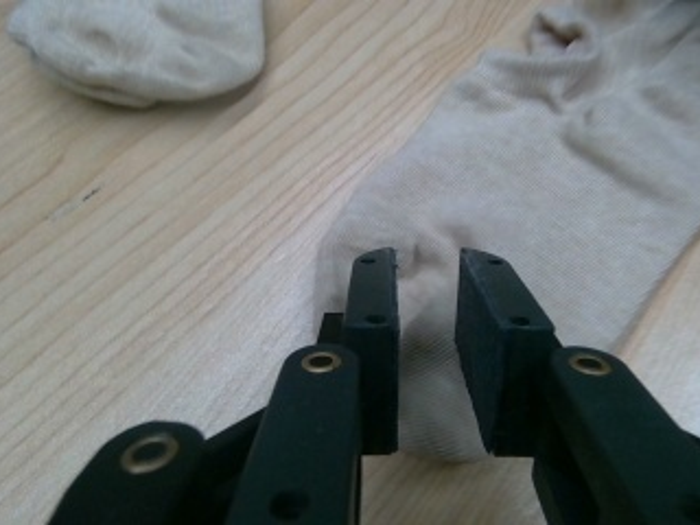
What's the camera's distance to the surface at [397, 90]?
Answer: 161 mm
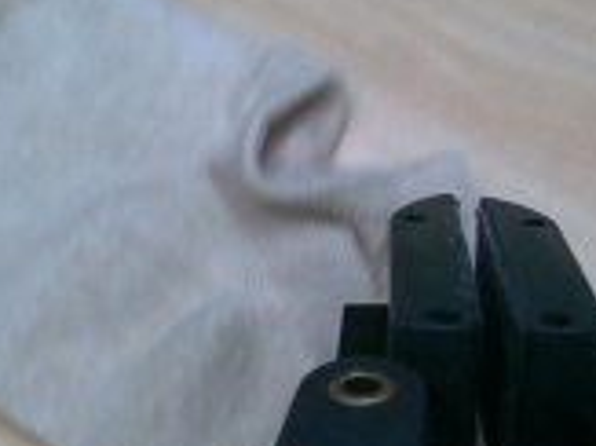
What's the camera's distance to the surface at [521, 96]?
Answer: 154 mm
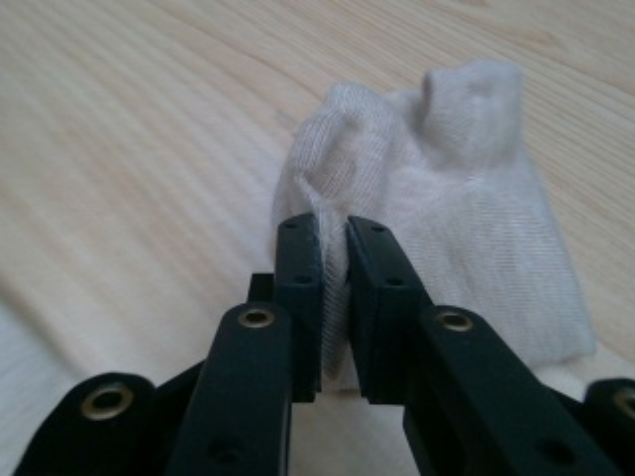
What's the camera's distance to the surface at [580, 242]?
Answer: 137 mm
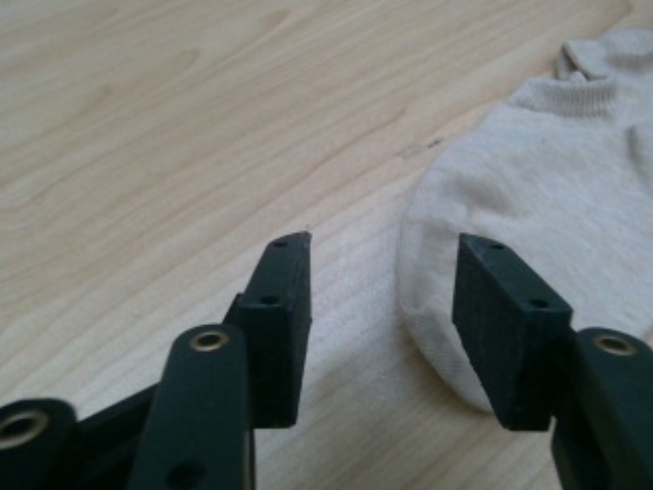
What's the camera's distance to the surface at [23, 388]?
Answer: 130 mm
